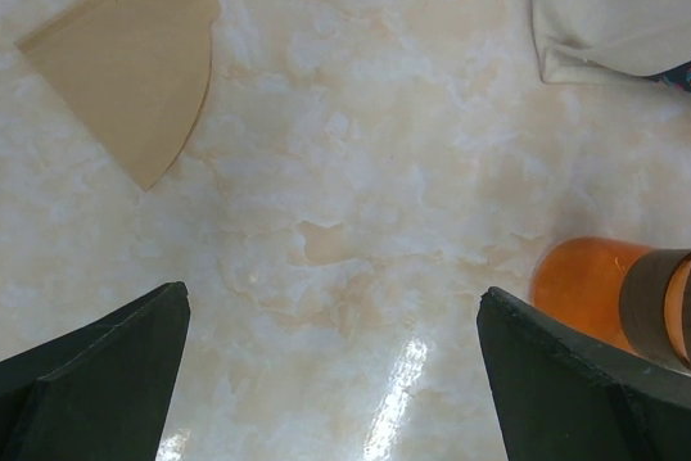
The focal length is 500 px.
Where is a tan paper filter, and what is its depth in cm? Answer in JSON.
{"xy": [123, 55], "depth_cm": 30.9}
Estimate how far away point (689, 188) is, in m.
0.387
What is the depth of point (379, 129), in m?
0.342
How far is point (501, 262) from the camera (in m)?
0.353
